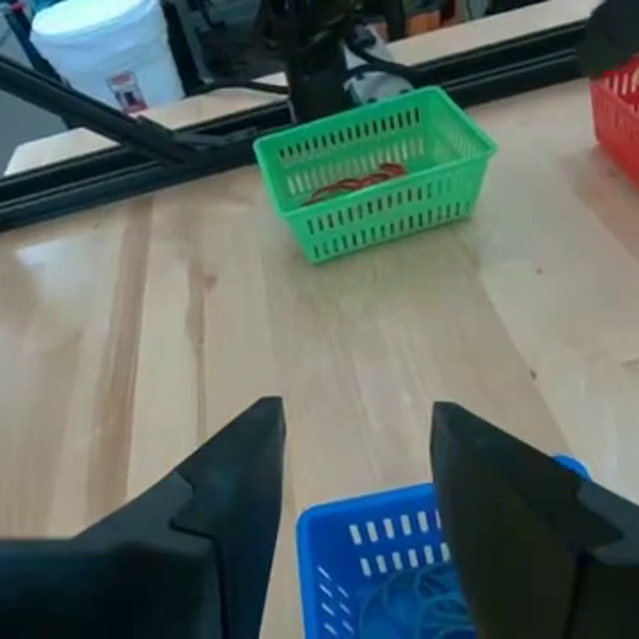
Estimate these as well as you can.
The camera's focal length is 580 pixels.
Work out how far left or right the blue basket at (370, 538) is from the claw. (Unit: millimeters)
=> 15 mm right
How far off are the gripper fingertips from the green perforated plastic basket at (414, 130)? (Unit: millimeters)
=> Approximately 399 mm
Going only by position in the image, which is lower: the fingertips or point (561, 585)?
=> Point (561, 585)
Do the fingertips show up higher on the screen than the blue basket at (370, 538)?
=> Yes
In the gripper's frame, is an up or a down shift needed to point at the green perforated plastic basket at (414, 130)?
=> Up
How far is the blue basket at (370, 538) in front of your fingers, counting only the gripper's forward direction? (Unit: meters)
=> Approximately 0.095 m
